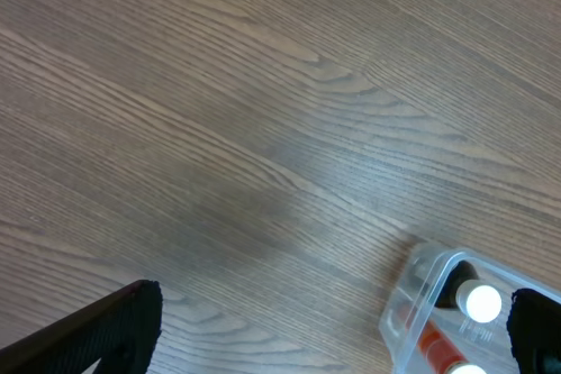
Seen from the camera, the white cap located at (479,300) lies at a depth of 11.2 inches.
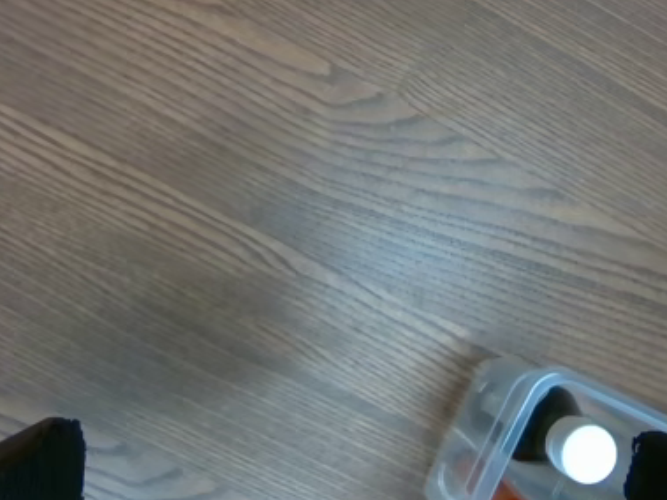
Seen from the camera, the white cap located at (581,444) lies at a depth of 11.2 inches.
